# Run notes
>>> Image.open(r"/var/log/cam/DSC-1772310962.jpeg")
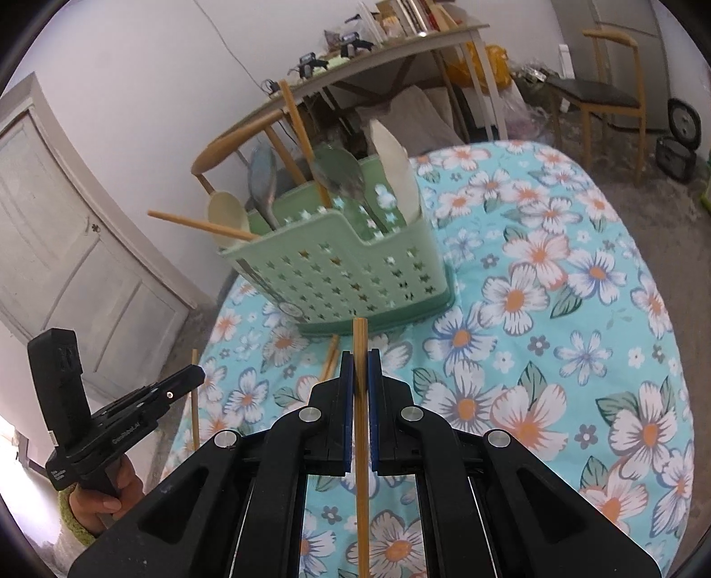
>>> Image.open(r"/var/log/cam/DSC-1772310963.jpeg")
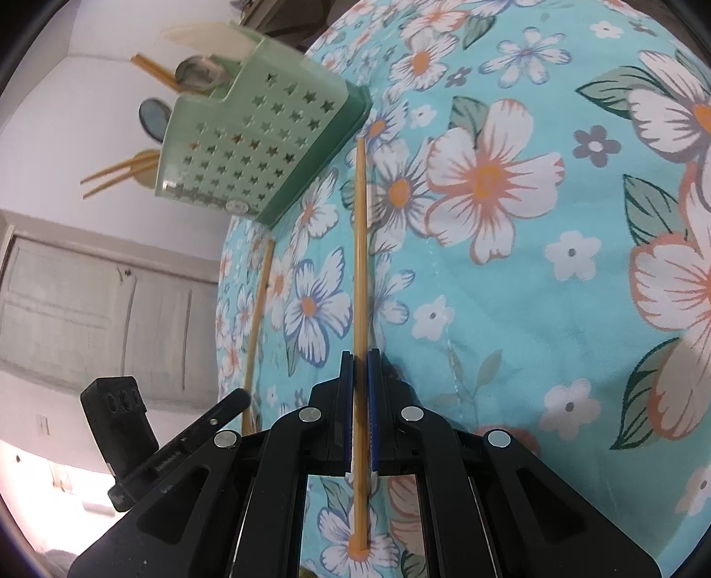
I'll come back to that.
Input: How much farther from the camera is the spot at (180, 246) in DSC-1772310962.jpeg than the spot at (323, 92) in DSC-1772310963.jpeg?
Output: 118 centimeters
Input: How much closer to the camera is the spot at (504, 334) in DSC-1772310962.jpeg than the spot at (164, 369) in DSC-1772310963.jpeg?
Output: 108 centimeters
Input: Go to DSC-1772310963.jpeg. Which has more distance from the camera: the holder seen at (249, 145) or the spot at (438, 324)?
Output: The holder seen at (249, 145)
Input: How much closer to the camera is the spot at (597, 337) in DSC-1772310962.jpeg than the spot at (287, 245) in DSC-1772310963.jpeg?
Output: 8 centimeters
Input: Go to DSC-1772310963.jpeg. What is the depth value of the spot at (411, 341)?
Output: 11 centimeters
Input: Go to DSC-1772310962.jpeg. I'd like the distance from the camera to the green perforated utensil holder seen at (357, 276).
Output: 22 centimeters
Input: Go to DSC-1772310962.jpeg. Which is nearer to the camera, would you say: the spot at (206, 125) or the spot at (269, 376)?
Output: The spot at (269, 376)
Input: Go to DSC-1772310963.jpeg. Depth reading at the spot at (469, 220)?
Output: 10 centimeters
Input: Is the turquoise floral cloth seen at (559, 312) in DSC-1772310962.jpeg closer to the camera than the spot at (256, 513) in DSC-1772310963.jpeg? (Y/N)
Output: N
